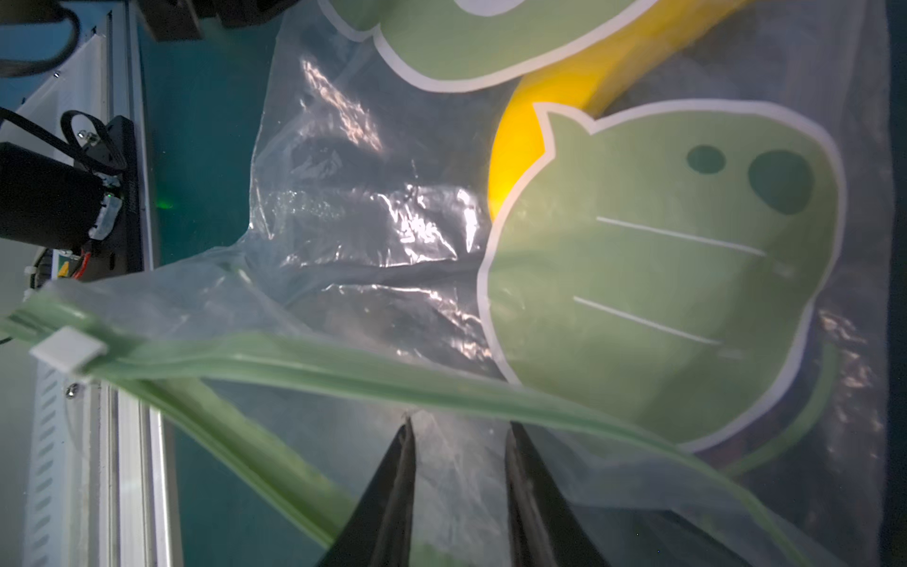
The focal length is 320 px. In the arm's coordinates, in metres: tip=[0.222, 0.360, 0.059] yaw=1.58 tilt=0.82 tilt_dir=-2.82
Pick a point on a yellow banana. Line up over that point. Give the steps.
Yellow banana: at (520, 147)
Spot straight below the gripper: (484, 433)
Error right in the image ≈ 0.025 m
Error up in the image ≈ 0.098 m
Image right, in the arm's axes = (cos(yaw), sin(yaw)) = (cos(1.58), sin(1.58)) = (-0.009, 1.000)
Image up, in the arm's axes = (-sin(yaw), cos(yaw)) = (-1.000, -0.009)
Move = error right × image right + error up × image up = 0.025 × (-0.009, 1.000) + 0.098 × (-1.000, -0.009) = (-0.098, 0.024) m
New position = tip + move = (0.222, 0.360) + (-0.098, 0.024) = (0.124, 0.384) m
Distance to move = √((-0.098)² + 0.024²) = 0.101 m
Lined up before the move (within 0.02 m)? 0.101 ≥ 0.02, so no
